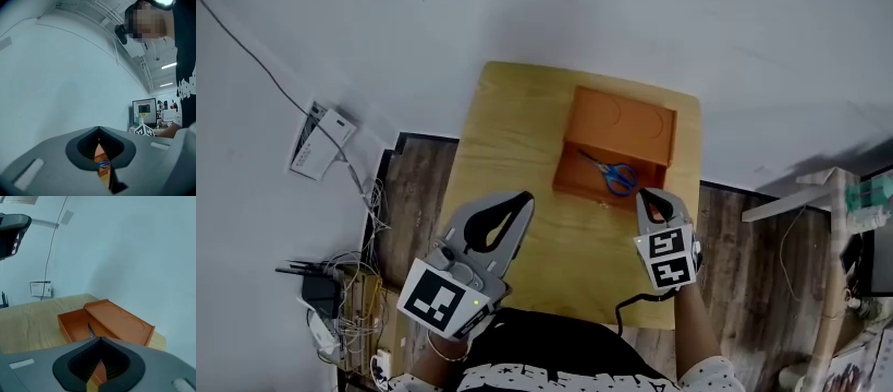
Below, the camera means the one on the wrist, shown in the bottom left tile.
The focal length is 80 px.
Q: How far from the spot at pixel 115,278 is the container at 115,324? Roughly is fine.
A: 27 cm
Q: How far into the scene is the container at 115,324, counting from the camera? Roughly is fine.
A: 23 cm
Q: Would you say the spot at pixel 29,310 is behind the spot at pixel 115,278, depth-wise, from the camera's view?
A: No
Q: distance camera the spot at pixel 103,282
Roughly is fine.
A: 49 cm
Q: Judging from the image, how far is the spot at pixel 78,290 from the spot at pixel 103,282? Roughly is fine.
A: 31 cm
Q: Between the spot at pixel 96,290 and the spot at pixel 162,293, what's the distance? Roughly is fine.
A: 39 cm
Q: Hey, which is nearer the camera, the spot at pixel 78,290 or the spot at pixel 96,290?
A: The spot at pixel 96,290
